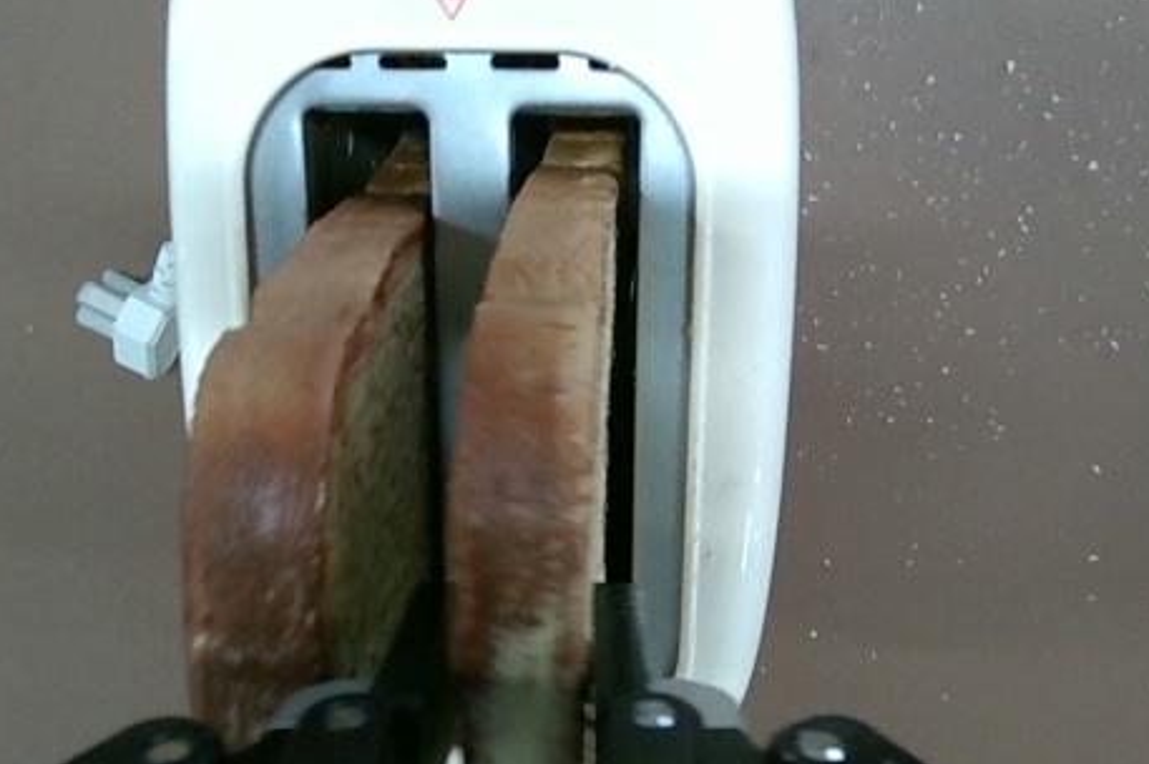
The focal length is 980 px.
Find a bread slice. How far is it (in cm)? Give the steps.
Position in the image: (534, 413)
Edge pixels: (448, 492), (601, 499)
Span in pixels = sqrt((601 - 448)**2 + (499 - 492)**2) = 153 px
Actual span ~ 2.2 cm
Depth = focal length * actual span / span in pixels = 980 * 2.2 / 153 = 14.1 cm
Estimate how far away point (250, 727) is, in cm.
13.4
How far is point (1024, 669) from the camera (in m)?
0.377
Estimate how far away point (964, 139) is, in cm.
33.7
